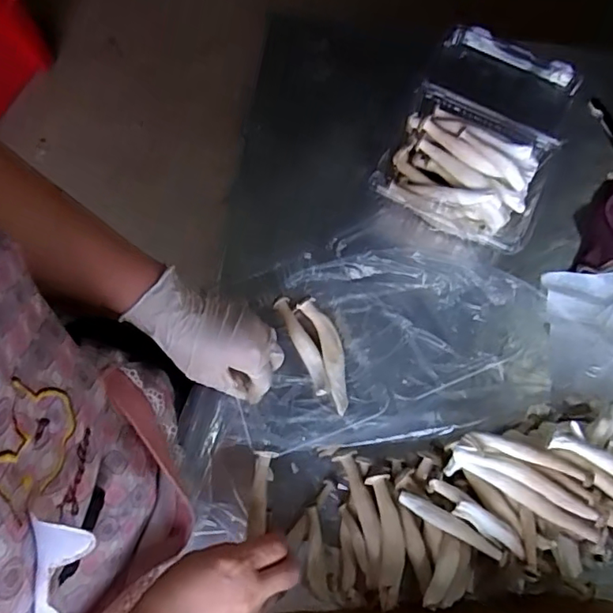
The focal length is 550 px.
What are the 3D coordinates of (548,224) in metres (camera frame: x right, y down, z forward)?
(0.252, -0.085, 0.575)

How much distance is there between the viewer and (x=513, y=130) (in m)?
0.56

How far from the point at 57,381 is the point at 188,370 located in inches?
6.35

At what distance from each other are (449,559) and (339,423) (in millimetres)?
152

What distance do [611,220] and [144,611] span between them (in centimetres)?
54.1

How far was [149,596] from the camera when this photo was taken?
15.29 inches

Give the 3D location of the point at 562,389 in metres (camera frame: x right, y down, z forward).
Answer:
(0.250, 0.082, 0.538)

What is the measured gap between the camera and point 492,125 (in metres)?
0.56

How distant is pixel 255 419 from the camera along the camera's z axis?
0.53 m

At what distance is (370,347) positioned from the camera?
544 millimetres

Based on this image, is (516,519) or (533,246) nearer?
(516,519)

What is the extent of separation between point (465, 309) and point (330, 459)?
0.20 metres

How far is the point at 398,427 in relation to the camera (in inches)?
20.87

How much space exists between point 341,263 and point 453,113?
0.632 feet

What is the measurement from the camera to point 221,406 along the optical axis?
524 mm

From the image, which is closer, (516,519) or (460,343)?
(516,519)

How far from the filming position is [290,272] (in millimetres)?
560

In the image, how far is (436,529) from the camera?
471 millimetres

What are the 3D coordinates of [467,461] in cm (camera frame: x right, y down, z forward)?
(13.7, 13.3, 46.9)

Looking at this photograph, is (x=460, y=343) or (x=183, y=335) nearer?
(x=183, y=335)

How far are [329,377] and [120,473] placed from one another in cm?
20.8
